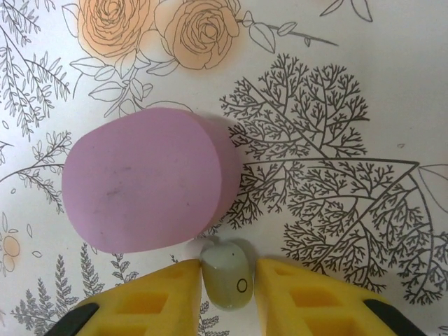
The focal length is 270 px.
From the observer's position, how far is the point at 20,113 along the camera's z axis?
133 mm

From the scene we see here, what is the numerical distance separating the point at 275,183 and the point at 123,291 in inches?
2.12

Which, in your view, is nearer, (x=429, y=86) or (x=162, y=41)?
(x=429, y=86)

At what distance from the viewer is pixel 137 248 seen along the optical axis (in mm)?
81

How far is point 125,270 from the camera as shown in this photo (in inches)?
4.54

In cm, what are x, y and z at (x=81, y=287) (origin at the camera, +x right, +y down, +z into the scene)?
(-6.7, 5.6, 12.6)

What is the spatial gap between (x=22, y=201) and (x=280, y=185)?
13.0 centimetres

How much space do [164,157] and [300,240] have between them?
5.0 centimetres

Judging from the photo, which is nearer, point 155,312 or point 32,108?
point 155,312

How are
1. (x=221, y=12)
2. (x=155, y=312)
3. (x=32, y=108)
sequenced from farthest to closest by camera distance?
1. (x=32, y=108)
2. (x=221, y=12)
3. (x=155, y=312)

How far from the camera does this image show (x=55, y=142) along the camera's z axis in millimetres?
126

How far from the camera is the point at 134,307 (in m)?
0.068

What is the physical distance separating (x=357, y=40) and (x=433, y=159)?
3.9cm

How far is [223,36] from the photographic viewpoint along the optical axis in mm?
93

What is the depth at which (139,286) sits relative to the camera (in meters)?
0.071

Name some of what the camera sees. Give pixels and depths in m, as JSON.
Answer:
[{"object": "floral table", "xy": [350, 105], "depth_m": 0.080}, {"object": "pale earbud", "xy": [225, 271], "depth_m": 0.090}, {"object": "closed purple case", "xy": [150, 178], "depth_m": 0.077}]

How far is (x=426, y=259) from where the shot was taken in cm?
7.6

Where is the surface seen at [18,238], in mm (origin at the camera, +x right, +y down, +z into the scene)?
(-108, 37, 140)
